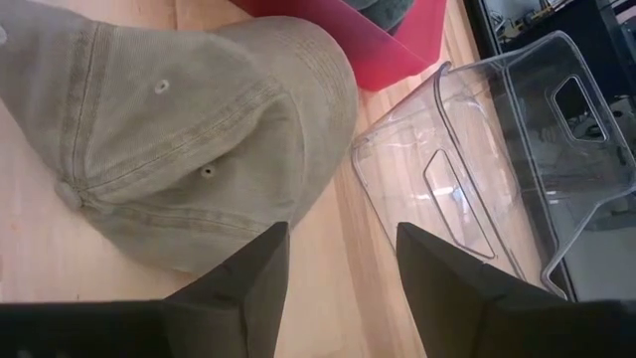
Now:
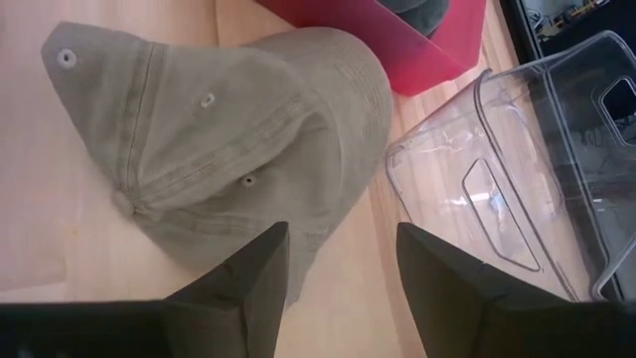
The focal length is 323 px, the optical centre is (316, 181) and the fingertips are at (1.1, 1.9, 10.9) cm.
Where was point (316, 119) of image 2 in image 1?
[278, 109]
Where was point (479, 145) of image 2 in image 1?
[439, 137]
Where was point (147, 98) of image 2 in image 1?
[93, 82]
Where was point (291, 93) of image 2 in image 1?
[251, 82]
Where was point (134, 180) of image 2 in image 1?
[81, 170]
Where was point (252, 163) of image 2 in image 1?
[211, 153]
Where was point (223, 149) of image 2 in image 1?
[179, 138]
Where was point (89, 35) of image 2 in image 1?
[23, 10]
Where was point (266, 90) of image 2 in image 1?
[225, 77]
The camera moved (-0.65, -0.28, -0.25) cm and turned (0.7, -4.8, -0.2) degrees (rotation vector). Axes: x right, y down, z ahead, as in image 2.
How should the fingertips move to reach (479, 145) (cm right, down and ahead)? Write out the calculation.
Match in image 1: (439, 137)
Lens distortion: small
With the camera's turn undone = (439, 137) rotated by (-0.7, 4.8, 0.2) degrees = (471, 140)
Parallax in x = 471 - 479 = -8 px, too small to triangulate
Depth ≈ 19.5 cm
Right of the camera = (x - centre x) · depth / focal length = (479 - 316) · 19.5 / 323 = 9.8 cm
Down from the camera = (y - centre y) · depth / focal length = (145 - 181) · 19.5 / 323 = -2.2 cm
Offset = (right, down, depth) - fingertips = (9.8, -2.2, 19.5) - (1.1, 1.9, 10.9) = (8.7, -4.1, 8.6) cm
Between the fingers? no
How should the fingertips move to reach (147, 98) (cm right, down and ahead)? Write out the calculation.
Match in image 1: (93, 82)
Lens distortion: small, but there's too little parallax to triangulate reliably
Depth ≈ 14.5 cm
Right of the camera = (x - centre x) · depth / focal length = (147 - 316) · 14.5 / 323 = -7.6 cm
Down from the camera = (y - centre y) · depth / focal length = (98 - 181) · 14.5 / 323 = -3.7 cm
Offset = (right, down, depth) - fingertips = (-7.6, -3.7, 14.5) - (1.1, 1.9, 10.9) = (-8.7, -5.6, 3.6) cm
Between the fingers? no
